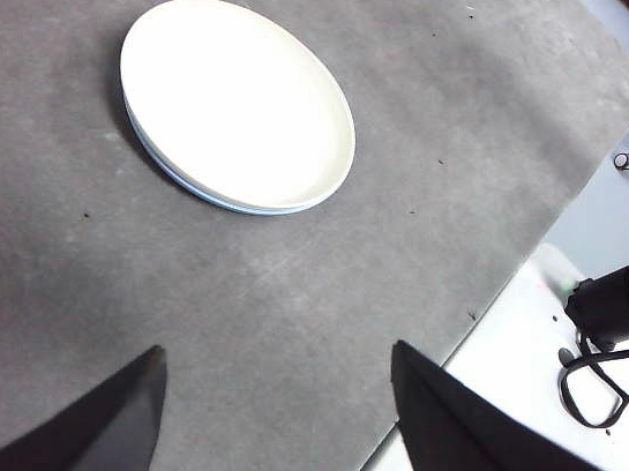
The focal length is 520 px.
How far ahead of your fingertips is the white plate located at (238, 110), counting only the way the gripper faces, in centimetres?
35.7 cm

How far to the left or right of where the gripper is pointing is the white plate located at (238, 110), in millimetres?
Left by 38 mm

